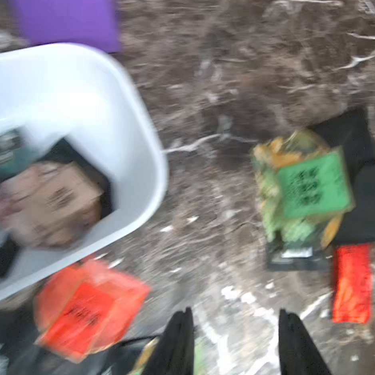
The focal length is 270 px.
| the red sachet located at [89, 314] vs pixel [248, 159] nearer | red sachet located at [89, 314] |
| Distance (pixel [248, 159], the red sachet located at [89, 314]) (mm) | 217 |
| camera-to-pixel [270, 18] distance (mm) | 378 |
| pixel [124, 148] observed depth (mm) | 285 |
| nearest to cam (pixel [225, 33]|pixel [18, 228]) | pixel [18, 228] |
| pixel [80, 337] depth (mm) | 259 |
